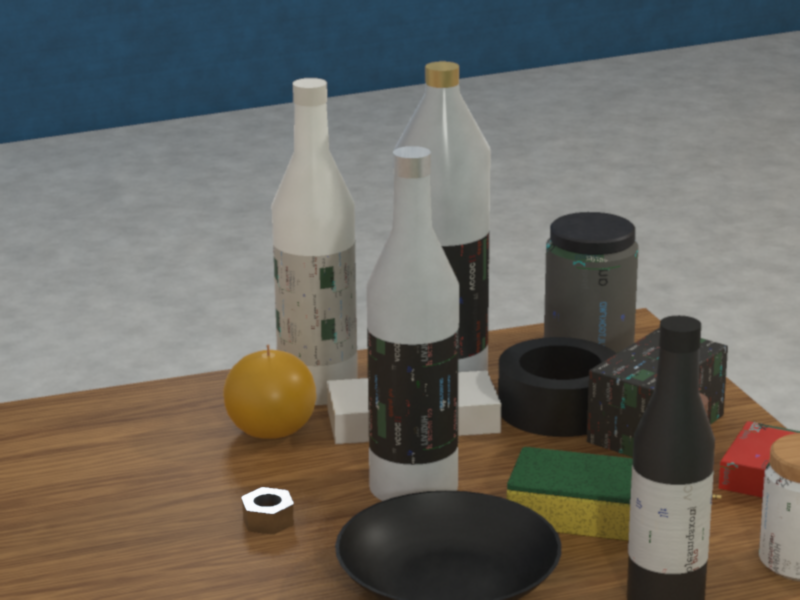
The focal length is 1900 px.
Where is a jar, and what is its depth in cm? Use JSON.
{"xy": [591, 279], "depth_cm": 180.9}
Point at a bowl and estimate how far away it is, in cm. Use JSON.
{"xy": [448, 547], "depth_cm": 152.4}
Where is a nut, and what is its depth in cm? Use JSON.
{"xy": [268, 511], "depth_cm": 154.7}
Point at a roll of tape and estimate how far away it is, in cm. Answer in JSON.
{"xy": [543, 395], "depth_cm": 169.7}
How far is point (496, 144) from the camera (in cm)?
460.8
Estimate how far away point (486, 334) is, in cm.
179.0
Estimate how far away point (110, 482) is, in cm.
163.8
